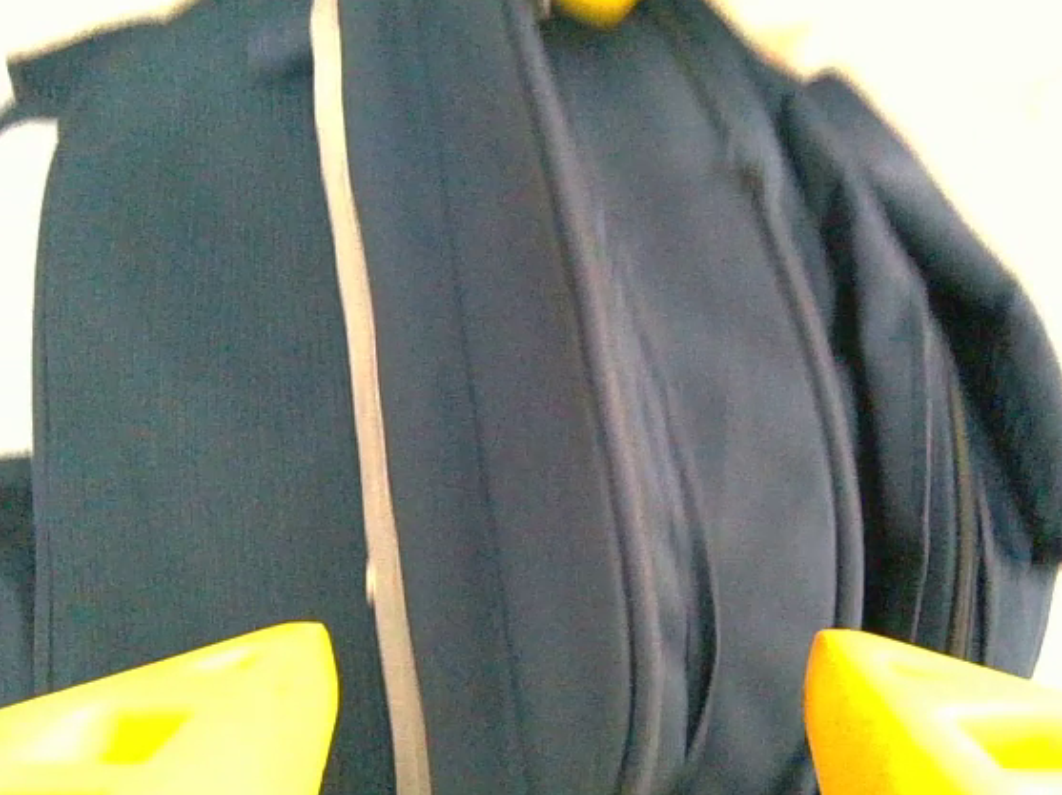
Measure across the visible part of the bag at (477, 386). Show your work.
Real span ≈ 24.9 cm
Edges: (34, 392), (1060, 380)
Span in the image = √((1060 - 34)² + (392 - 380)²) = 1026 px
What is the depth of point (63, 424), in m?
0.187
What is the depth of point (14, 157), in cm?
23.0
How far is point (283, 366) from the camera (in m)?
0.170
